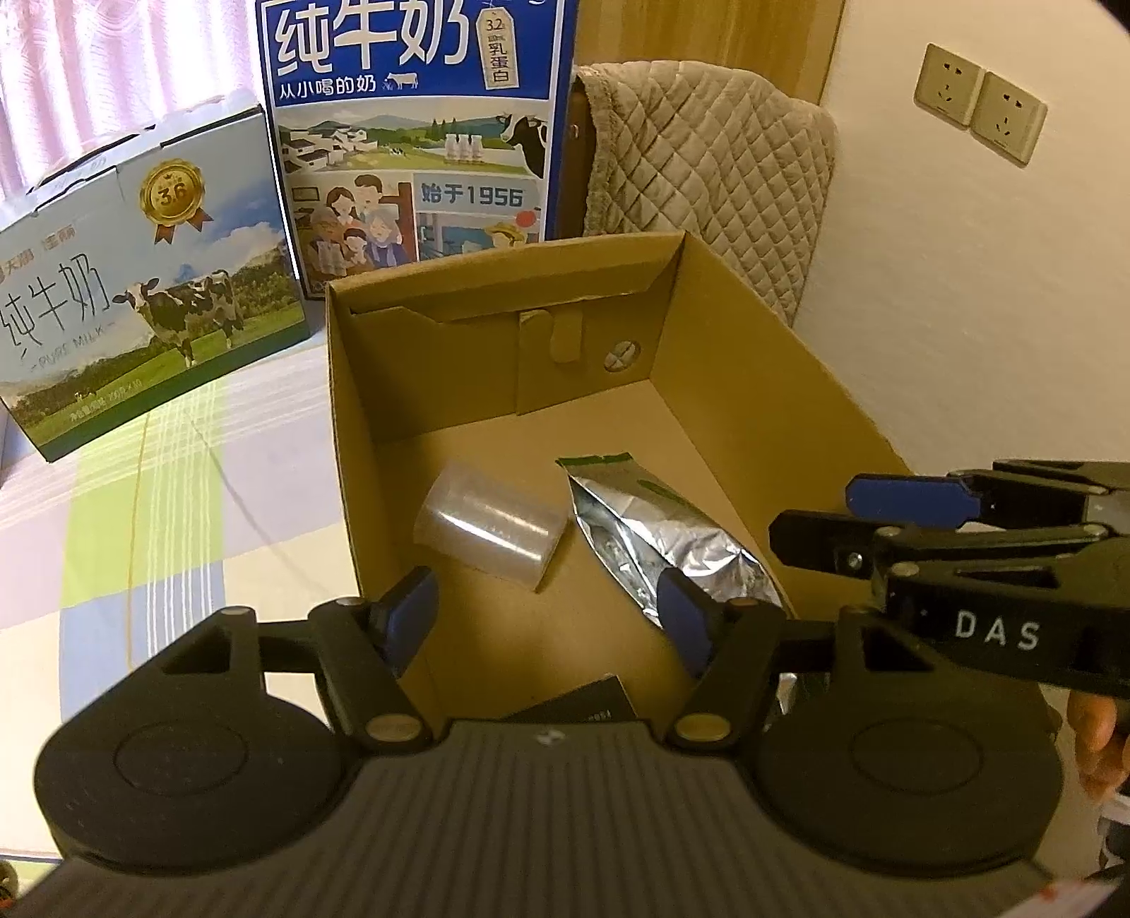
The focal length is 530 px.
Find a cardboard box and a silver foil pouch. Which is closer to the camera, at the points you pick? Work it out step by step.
Cardboard box: at (480, 358), depth ≈ 31.0 cm
Silver foil pouch: at (641, 530), depth ≈ 25.7 cm
Compare the depths: 25.7 < 31.0
Closer: silver foil pouch
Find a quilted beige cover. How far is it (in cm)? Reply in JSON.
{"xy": [708, 151], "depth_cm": 47.9}
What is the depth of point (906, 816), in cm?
3.7
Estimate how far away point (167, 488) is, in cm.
29.8
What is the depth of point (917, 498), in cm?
16.0
